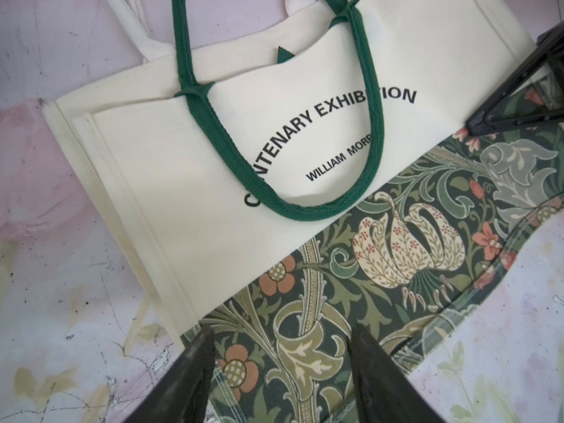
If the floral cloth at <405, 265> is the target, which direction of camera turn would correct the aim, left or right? right
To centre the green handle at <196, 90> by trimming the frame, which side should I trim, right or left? right
